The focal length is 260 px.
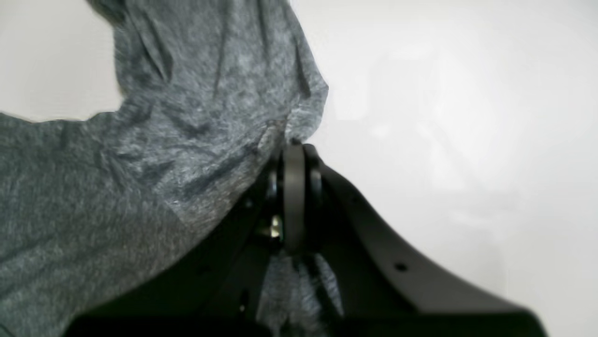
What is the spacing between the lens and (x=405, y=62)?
0.551 feet

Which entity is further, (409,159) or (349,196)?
(409,159)

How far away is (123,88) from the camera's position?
0.170 metres

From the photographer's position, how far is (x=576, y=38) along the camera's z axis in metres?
0.155

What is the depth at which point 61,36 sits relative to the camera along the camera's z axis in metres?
0.192

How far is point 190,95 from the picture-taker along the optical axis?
164 mm

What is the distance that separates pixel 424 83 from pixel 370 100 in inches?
1.40

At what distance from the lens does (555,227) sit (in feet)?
0.511

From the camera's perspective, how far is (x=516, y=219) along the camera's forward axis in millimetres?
158

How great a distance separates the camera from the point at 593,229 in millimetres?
153

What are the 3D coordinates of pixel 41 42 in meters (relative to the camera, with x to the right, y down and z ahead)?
(-0.199, -0.097, 0.194)

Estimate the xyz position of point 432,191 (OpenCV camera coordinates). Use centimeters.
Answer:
(8.5, 1.4, 16.4)

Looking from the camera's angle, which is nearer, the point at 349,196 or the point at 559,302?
the point at 349,196

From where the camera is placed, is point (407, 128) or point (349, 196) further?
point (407, 128)

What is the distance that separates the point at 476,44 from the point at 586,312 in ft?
0.589

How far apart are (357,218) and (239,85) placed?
0.124 m

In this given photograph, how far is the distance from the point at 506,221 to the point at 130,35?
0.900 ft

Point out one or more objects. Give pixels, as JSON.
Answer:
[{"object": "T-shirt", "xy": [140, 164]}]
